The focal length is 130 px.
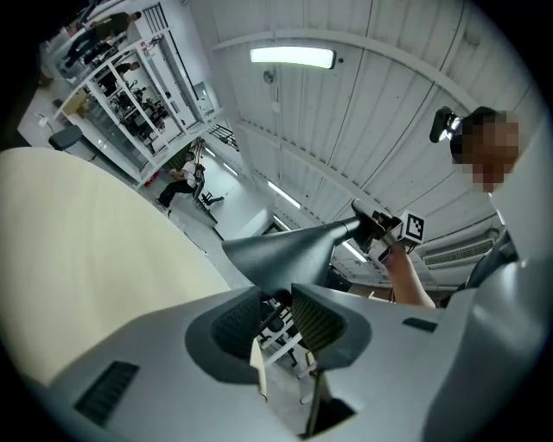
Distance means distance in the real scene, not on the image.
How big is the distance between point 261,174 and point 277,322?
4.71m

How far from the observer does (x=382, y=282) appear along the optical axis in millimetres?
3182

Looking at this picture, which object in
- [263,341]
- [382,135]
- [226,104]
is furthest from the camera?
[226,104]

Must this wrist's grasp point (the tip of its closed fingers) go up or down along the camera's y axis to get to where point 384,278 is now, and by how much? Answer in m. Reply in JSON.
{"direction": "down", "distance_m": 1.783}

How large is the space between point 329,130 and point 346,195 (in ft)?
4.35

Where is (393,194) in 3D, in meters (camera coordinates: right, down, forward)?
(1.831, -0.410, 1.619)

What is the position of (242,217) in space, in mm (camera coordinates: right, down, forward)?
(-1345, -115, 5113)

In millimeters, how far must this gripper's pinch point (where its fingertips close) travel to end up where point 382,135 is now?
2017

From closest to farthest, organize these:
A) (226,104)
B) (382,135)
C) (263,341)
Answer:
(382,135)
(263,341)
(226,104)

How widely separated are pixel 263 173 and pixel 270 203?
1.21 metres

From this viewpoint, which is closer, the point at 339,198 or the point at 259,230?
the point at 339,198

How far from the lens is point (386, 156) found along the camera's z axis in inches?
52.32

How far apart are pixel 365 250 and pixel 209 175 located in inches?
252.37

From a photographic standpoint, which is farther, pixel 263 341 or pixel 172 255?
pixel 263 341

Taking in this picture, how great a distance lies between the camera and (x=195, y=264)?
2.095 ft

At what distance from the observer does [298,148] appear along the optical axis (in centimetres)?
245.8

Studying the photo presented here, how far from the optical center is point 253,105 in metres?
2.31

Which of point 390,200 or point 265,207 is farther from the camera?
point 265,207

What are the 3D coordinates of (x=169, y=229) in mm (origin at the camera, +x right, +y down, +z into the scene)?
(-648, 51, 670)

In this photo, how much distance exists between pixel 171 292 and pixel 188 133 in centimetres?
322.9

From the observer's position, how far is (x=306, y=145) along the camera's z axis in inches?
90.63

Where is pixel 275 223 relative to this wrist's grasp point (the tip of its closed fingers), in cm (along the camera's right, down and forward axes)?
(-4.9, 4.5, 544.5)

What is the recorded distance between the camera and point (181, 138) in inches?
86.50

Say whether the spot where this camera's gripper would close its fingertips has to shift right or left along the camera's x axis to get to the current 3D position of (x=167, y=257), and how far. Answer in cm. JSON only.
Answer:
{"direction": "left", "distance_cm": 49.3}

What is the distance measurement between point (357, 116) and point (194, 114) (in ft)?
9.97

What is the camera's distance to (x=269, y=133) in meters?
2.70

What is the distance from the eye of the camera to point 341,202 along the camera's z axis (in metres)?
2.77
